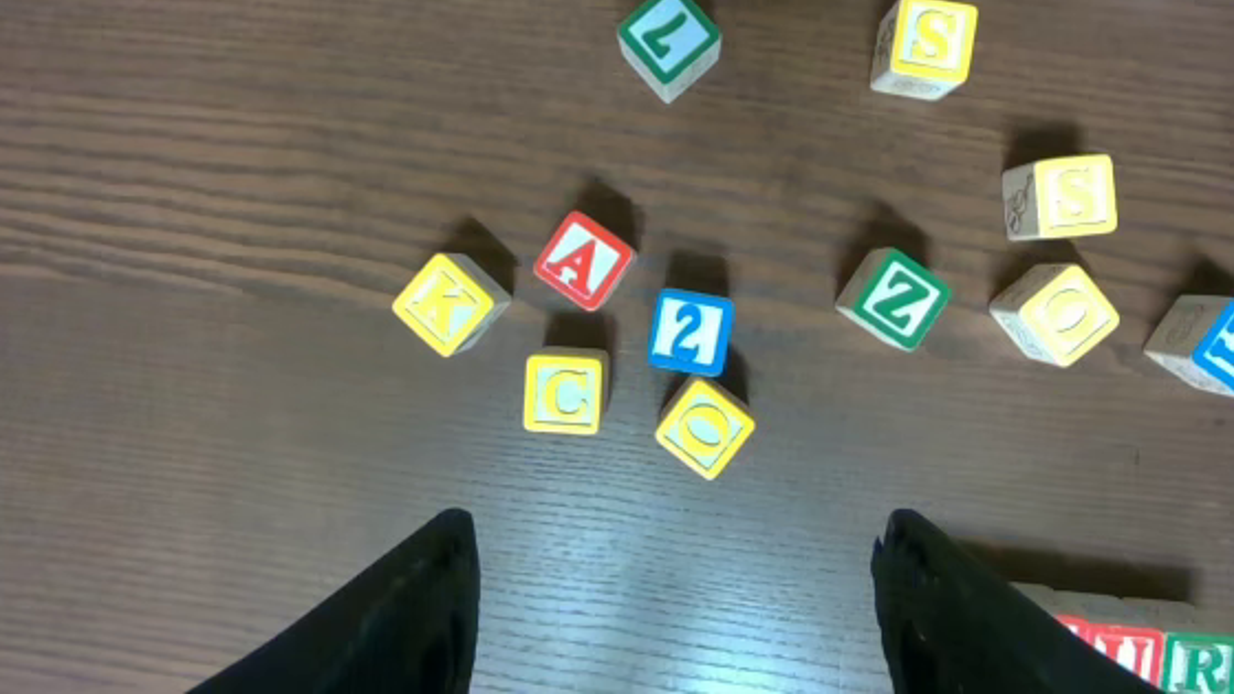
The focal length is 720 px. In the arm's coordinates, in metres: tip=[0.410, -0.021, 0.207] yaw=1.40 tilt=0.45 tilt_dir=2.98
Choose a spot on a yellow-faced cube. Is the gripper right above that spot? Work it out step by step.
Yellow-faced cube: pixel (706, 426)
Going straight down, the gripper lands at: (668, 372)
Offset right in the image ≈ 0.015 m
Offset up in the image ≈ -0.017 m
Image right, in the arm's axes = (cos(yaw), sin(yaw)) = (cos(1.40), sin(1.40)) = (0.170, 0.985)
Image up, in the arm's axes = (-sin(yaw), cos(yaw)) = (-0.985, 0.170)
Move = offset right × image right + offset up × image up = 0.015 × (0.170, 0.985) + (-0.017) × (-0.985, 0.170) = (0.019, 0.012) m
Target = tip + move = (0.410, -0.021) + (0.019, 0.012) = (0.429, -0.009) m
Distance to move = √(0.019² + 0.012²) = 0.022 m
Lined up (within 0.02 m)? 0.022 ≥ 0.02, so no
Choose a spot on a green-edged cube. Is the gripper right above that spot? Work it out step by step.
Green-edged cube: pixel (893, 300)
Going straight down, the gripper lands at: (668, 372)
Offset right in the image ≈ 0.087 m
Offset up in the image ≈ 0.032 m
Image right, in the arm's axes = (cos(yaw), sin(yaw)) = (cos(1.40), sin(1.40)) = (0.170, 0.985)
Image up, in the arm's axes = (-sin(yaw), cos(yaw)) = (-0.985, 0.170)
Move = offset right × image right + offset up × image up = 0.087 × (0.170, 0.985) + 0.032 × (-0.985, 0.170) = (-0.017, 0.091) m
Target = tip + move = (0.410, -0.021) + (-0.017, 0.091) = (0.393, 0.070) m
Distance to move = √((-0.017)² + 0.091²) = 0.093 m
Lined up (within 0.02 m)? 0.093 ≥ 0.02, so no
